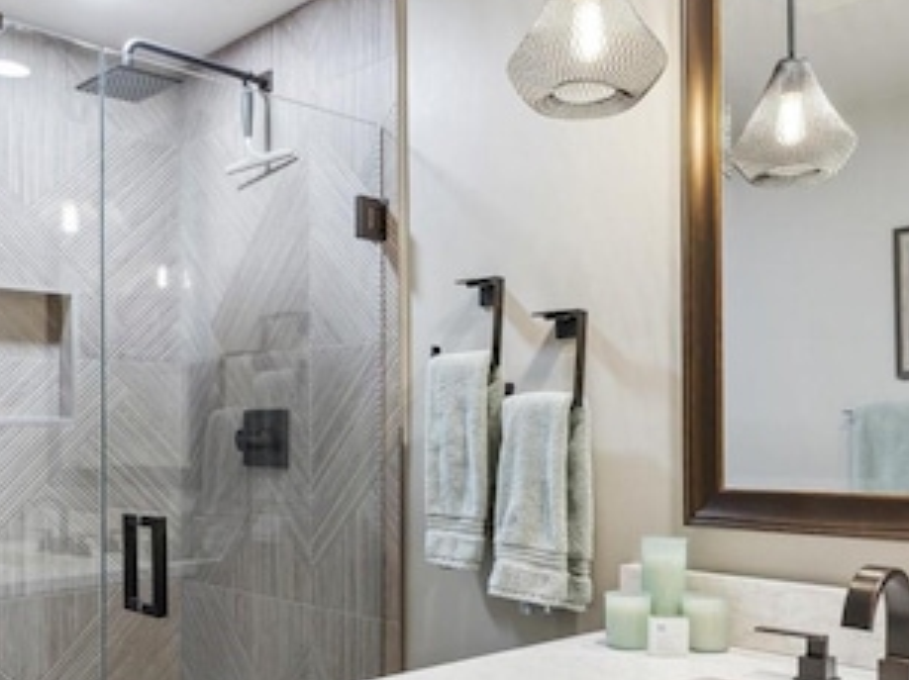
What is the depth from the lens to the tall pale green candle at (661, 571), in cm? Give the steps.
Edge pixels: (663, 535), (663, 617)
Actual size across the view ≈ 13.6 cm
Apparent size = 617 - 535 = 82 px
Focal length ≈ 960 px
Distance from the camera = focal length × actual size / apparent size = 960 × 13.6 / 82 = 159.2 cm
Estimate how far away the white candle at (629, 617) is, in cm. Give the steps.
Edge pixels: (626, 592), (626, 650)
Actual size across the view ≈ 9.8 cm
Apparent size = 650 - 592 = 58 px
Distance from the camera = focal length × actual size / apparent size = 960 × 9.8 / 58 = 162.2 cm
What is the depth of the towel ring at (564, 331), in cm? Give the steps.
Edge pixels: (543, 310), (581, 408)
Actual size across the view ≈ 20.3 cm
Apparent size = √((581 - 543)² + (408 - 310)²) = 105 px
Distance from the camera = focal length × actual size / apparent size = 960 × 20.3 / 105 = 185.6 cm
